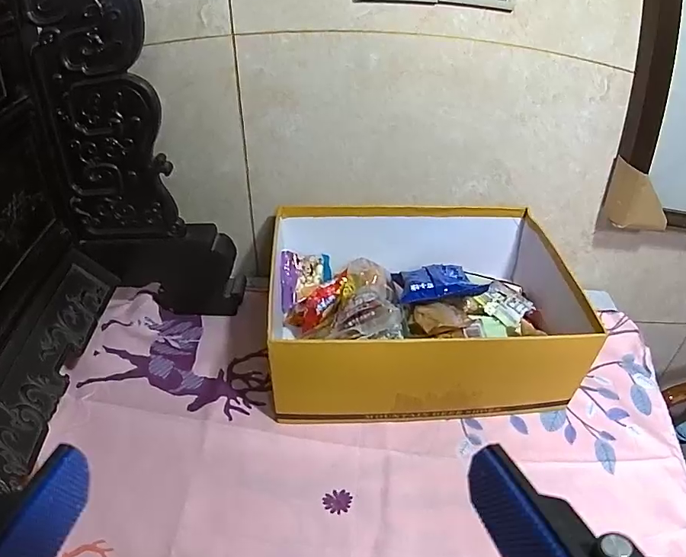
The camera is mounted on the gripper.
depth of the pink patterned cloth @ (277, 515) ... 37 cm
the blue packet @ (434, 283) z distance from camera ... 51 cm
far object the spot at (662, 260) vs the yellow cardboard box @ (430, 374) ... the spot at (662, 260)
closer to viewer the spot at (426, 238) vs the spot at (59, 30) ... the spot at (59, 30)
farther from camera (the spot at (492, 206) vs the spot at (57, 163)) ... the spot at (492, 206)
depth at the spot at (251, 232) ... 60 cm
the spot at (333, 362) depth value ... 39 cm
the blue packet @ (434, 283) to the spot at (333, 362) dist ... 17 cm
